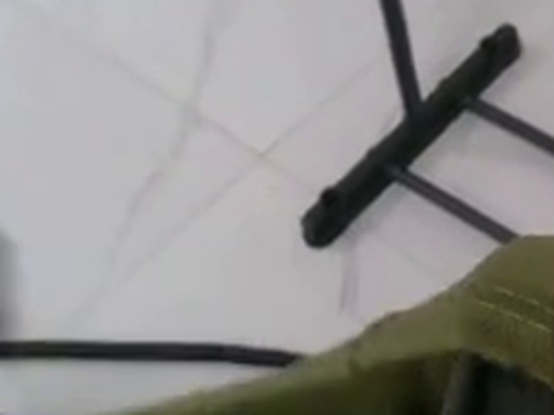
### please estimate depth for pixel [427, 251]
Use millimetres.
About 1079 mm

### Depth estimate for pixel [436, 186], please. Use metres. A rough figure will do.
About 1.13 m

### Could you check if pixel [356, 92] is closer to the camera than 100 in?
Yes

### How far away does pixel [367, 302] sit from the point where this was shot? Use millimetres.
About 1059 mm

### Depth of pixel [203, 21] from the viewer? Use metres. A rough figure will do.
About 1.42 m

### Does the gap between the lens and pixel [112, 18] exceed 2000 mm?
No

